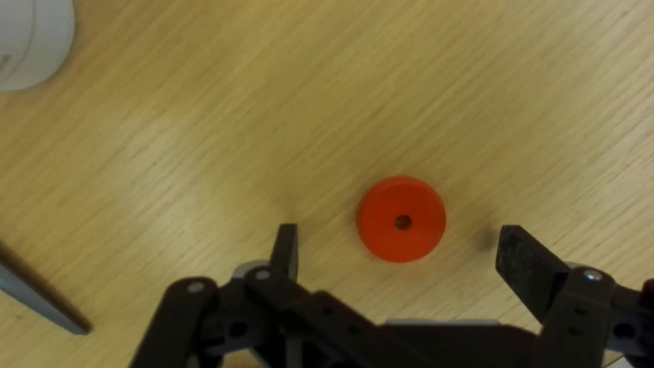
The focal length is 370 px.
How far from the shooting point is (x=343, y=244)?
0.167 m

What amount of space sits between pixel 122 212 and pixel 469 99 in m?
0.154

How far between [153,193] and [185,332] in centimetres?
8.9

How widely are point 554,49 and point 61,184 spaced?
8.23 inches

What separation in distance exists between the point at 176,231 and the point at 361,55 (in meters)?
0.109

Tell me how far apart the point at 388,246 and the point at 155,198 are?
10.2 centimetres

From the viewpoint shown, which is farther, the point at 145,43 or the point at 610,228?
the point at 610,228

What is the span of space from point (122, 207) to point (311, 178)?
83 mm

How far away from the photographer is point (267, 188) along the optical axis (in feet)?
0.526

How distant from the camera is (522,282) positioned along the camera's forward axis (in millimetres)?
140

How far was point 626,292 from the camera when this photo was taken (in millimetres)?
115

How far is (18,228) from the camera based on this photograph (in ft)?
0.541

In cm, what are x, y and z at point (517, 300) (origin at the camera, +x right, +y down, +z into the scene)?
(8.8, 5.3, 17.6)

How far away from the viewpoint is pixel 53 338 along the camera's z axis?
0.586 feet

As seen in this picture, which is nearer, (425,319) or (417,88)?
(417,88)

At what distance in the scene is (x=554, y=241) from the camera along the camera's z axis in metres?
0.167

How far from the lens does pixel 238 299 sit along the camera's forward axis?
0.365ft

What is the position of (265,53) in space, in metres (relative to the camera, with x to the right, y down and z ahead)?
(-0.025, -0.052, 0.146)

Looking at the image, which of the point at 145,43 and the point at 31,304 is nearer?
the point at 145,43

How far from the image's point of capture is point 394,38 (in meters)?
0.145

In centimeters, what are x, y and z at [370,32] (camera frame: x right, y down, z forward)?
(1.6, -5.9, 14.4)
